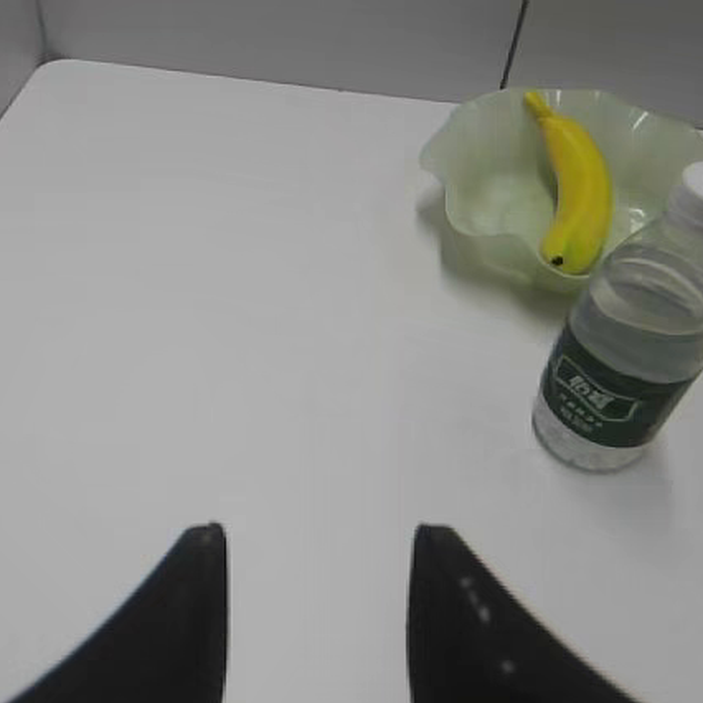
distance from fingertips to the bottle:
11.6 inches
